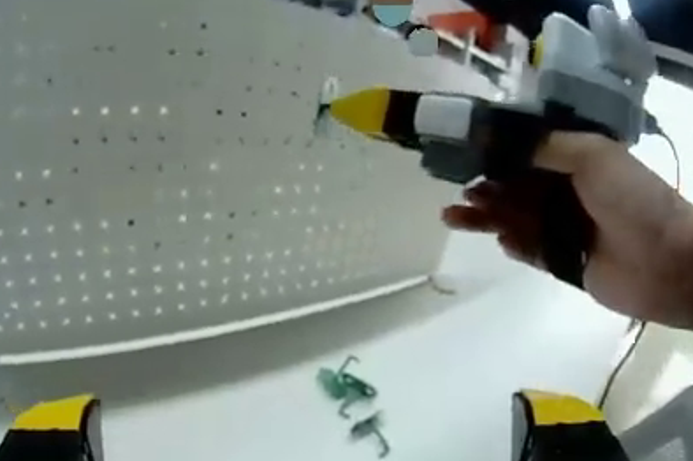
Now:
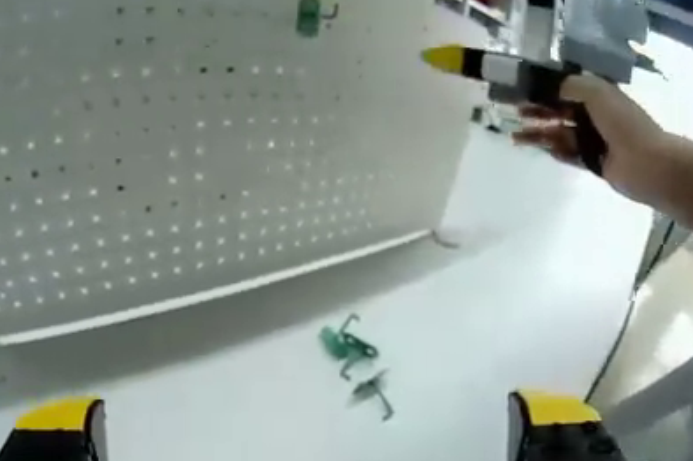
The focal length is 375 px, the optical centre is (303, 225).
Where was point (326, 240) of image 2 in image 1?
[326, 284]
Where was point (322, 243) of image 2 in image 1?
[323, 287]
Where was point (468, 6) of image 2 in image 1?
[470, 53]
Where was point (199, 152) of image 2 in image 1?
[209, 193]
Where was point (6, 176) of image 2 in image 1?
[20, 201]
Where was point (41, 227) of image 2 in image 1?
[50, 254]
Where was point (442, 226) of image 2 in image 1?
[438, 273]
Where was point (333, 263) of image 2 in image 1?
[332, 306]
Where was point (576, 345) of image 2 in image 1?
[569, 386]
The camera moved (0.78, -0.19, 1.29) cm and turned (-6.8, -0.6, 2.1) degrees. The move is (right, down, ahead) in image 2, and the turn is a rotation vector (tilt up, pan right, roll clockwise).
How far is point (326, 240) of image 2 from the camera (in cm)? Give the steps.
Match in image 1: (326, 284)
Lens distortion: small
With the camera's turn undone = (326, 284) rotated by (6.8, 0.6, -2.1) degrees = (331, 238)
Parallax in x = 331 − 326 = 5 px, too small to triangulate
Estimated depth ≈ 49.6 cm
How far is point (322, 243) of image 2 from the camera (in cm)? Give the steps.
Match in image 1: (323, 287)
Lens distortion: small
With the camera's turn undone = (323, 287) rotated by (6.8, 0.6, -2.1) degrees = (328, 241)
Parallax in x = 328 − 322 = 6 px, too small to triangulate
Estimated depth ≈ 49.5 cm
